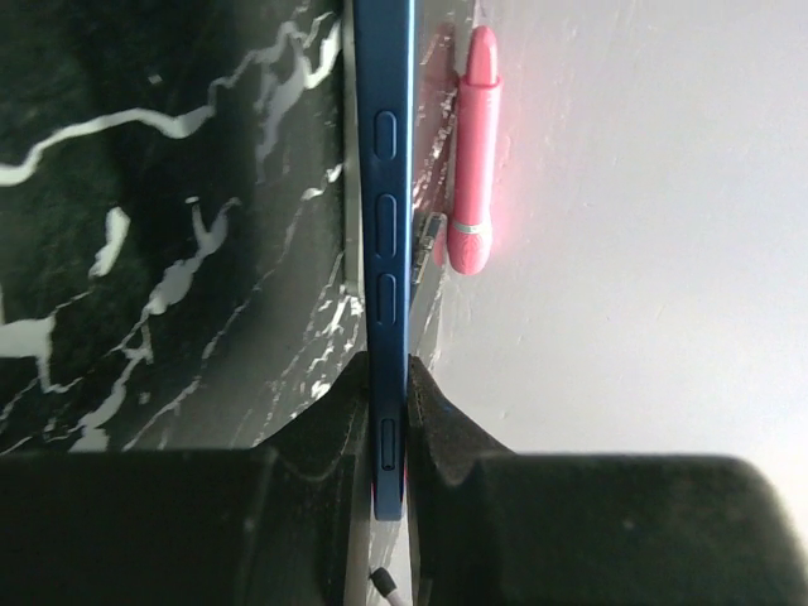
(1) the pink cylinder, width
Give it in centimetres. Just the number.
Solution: 3.3
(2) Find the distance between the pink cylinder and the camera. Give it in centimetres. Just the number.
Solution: 40.0
